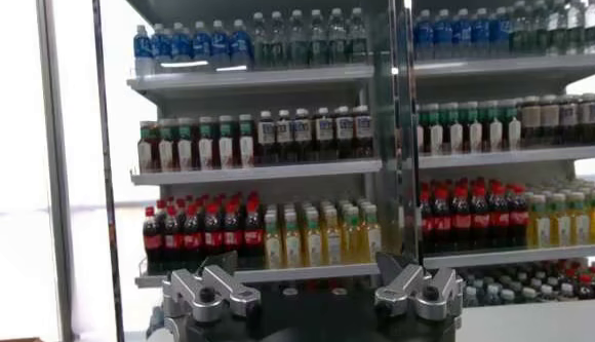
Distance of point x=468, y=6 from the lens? approximately 152.9 cm
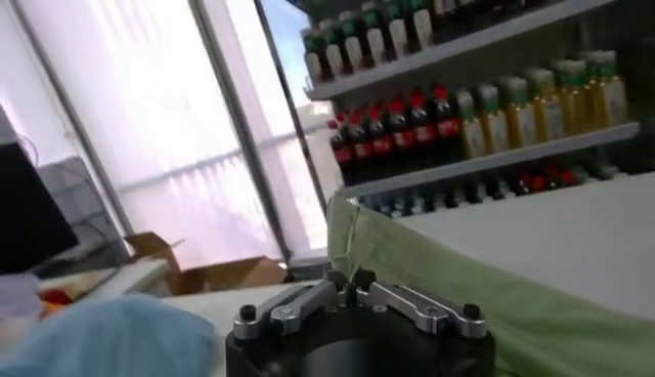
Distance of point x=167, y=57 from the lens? approximately 188.0 cm
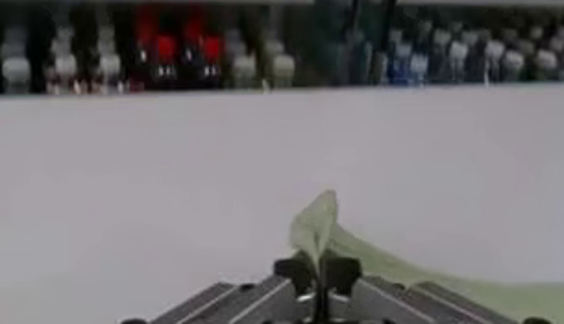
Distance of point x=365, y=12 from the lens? approximately 91.9 cm
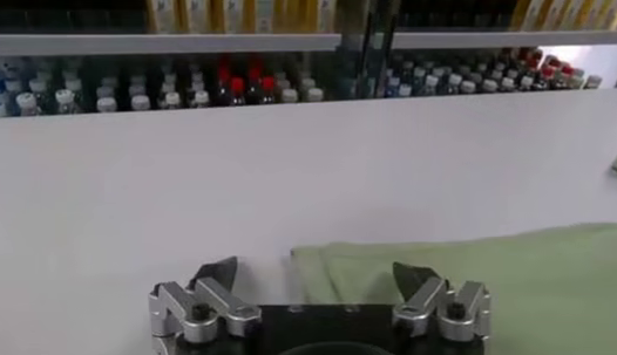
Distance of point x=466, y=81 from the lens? approximately 110.7 cm
